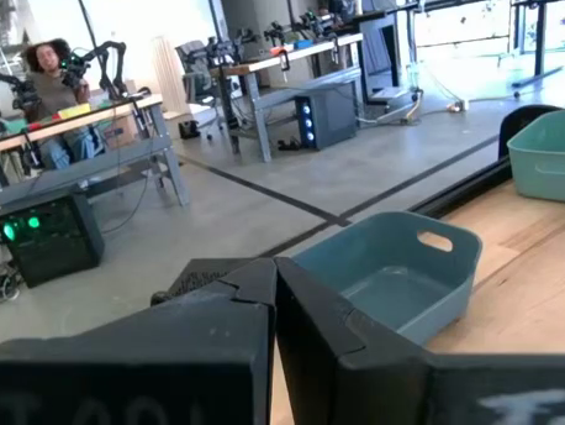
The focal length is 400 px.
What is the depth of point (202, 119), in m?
5.058
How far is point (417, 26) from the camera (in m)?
4.847
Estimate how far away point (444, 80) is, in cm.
442.4
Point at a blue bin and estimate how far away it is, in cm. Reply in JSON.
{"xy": [404, 281], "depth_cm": 36.2}
